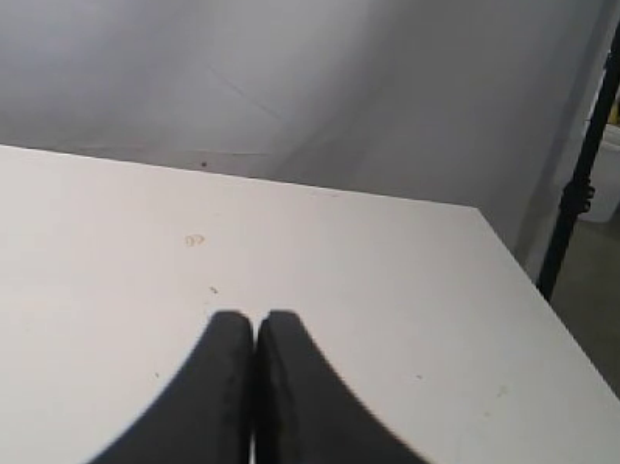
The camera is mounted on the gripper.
Operator: How far is the point at [452, 221] from me, looking through this camera? I need it in cm.
Robot: 72.9
Operator: Does the camera see the grey backdrop at [370, 38] from a shorter distance than the point at [258, 188]? Answer yes or no.
Robot: No.
Operator: Depth reading at the point at [0, 259]? I need it in cm.
Robot: 50.8
Operator: distance from camera to the point at [585, 103]? I need it in cm.
Robot: 105.4
Operator: Range to the point at [487, 277]? I need it in cm.
Robot: 64.0
